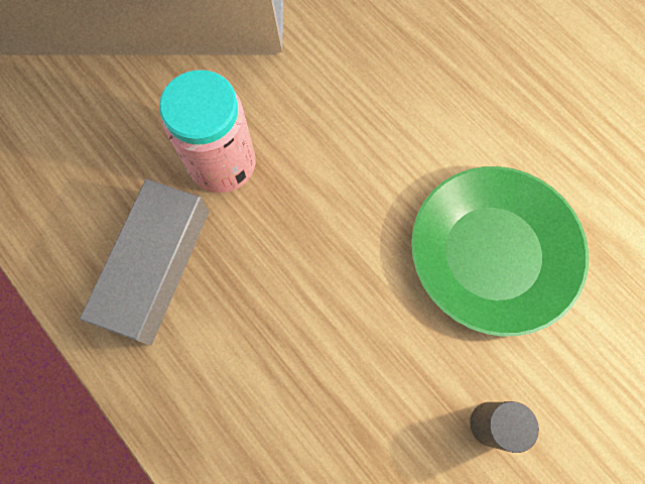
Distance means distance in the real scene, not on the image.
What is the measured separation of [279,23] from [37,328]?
1125 mm

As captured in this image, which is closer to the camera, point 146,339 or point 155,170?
point 146,339

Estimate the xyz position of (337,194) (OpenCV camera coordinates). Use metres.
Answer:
(0.014, -0.047, 0.547)

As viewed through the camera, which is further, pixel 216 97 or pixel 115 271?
pixel 115 271

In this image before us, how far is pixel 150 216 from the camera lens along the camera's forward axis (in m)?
0.495

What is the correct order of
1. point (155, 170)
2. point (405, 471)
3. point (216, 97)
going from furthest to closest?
point (155, 170) > point (405, 471) > point (216, 97)

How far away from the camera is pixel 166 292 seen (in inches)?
19.58

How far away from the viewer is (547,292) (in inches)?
20.02

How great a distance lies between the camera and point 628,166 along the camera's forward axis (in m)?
0.556

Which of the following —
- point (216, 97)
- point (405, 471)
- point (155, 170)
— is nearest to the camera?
point (216, 97)

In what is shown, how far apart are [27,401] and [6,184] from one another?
3.210ft

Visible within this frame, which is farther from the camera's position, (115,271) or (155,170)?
(155,170)

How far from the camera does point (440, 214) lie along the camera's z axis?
0.528m

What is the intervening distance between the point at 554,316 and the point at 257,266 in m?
0.274

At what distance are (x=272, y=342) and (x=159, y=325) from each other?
10.5 centimetres

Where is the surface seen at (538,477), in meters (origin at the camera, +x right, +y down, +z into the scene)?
(0.185, 0.202, 0.474)

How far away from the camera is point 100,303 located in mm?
473

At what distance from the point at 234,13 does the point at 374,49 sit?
0.563 ft

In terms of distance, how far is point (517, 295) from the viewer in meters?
0.515

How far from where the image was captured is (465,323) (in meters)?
0.489

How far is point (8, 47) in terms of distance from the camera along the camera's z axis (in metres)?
0.571

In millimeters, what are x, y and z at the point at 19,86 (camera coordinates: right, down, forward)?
(-318, -164, 581)

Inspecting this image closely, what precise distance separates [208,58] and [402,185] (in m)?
0.248
